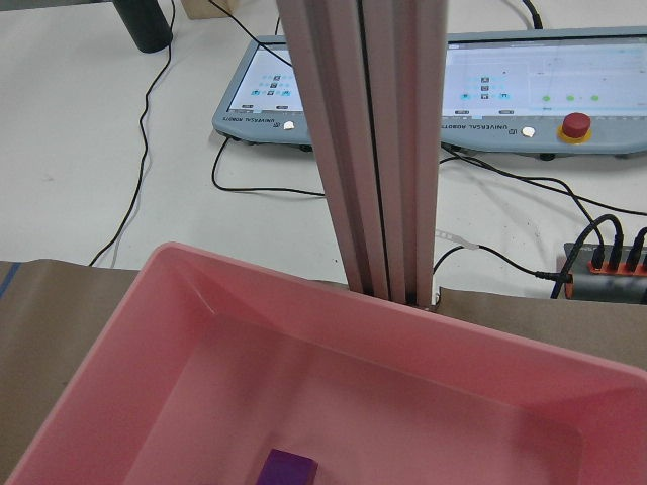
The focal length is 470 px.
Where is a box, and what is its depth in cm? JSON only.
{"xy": [225, 361], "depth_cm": 38.8}
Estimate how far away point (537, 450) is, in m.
0.315
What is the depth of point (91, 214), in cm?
66.6
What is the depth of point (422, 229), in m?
0.274
